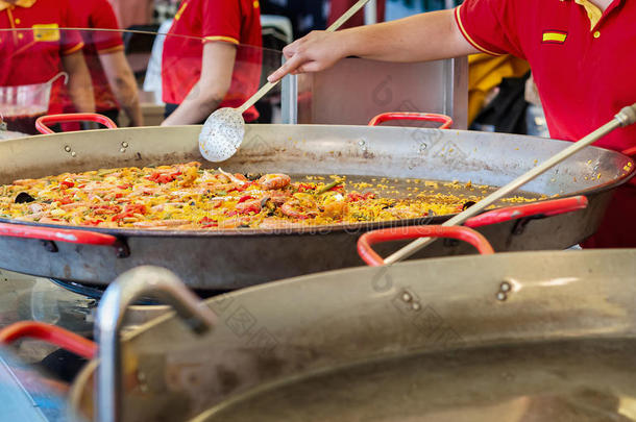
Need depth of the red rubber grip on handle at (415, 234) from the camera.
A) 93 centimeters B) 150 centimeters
B
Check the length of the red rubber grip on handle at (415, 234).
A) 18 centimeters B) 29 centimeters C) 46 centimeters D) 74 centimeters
A
